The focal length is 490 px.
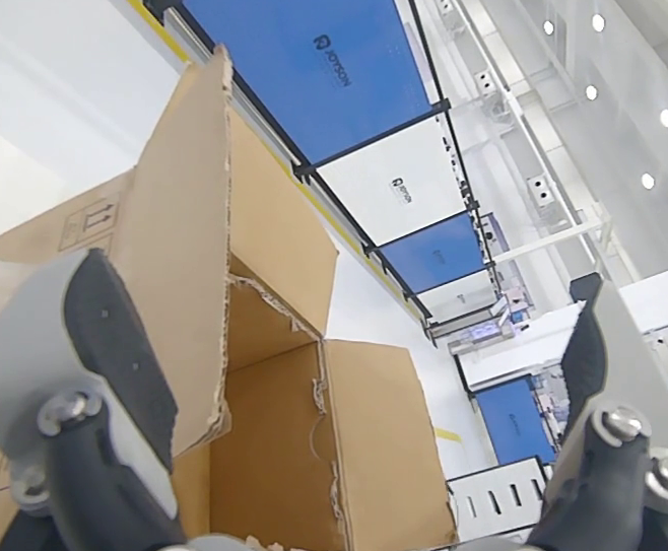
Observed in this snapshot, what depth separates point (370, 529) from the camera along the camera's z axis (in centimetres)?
47.2

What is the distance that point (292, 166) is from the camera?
3.272m

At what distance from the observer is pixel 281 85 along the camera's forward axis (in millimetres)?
2712

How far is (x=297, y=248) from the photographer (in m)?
0.549

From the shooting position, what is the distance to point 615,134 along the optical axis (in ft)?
20.985

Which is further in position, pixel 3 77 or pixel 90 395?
pixel 3 77

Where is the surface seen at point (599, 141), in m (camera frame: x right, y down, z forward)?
(3.659, -1.848, 6.464)

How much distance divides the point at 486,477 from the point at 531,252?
4182 millimetres

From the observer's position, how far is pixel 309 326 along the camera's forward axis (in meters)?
0.557

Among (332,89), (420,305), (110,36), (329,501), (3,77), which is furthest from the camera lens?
(420,305)

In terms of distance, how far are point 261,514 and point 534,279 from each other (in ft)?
20.960

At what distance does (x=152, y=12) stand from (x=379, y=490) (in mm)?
2374

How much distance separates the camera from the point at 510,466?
2835 mm

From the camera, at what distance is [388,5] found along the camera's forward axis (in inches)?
93.89

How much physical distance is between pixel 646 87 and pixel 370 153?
458.0cm

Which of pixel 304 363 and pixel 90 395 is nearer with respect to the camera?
pixel 90 395

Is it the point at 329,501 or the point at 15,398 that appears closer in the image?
the point at 15,398

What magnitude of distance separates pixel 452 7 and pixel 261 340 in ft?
25.669

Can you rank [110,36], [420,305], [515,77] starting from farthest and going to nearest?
1. [515,77]
2. [420,305]
3. [110,36]

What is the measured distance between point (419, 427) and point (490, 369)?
17.415 ft

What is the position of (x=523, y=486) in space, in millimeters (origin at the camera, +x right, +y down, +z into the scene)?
(1082, 1212, 2743)

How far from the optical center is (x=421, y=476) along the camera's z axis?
1.814 ft

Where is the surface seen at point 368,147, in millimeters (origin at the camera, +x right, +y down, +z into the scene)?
(232, -859, 3230)
